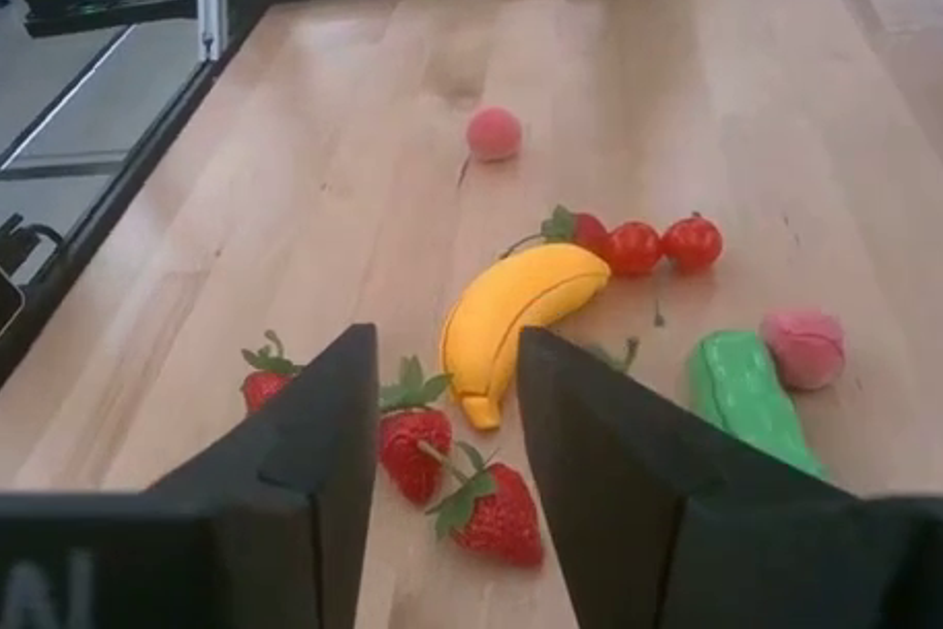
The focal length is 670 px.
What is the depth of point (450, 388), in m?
0.283
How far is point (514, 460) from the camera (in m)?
0.266
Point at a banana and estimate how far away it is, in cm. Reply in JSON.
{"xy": [541, 281], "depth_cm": 29.5}
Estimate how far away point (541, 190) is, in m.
0.383
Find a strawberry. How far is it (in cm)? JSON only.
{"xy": [413, 425], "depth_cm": 25.6}
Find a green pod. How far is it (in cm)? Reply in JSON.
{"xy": [737, 394], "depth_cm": 23.8}
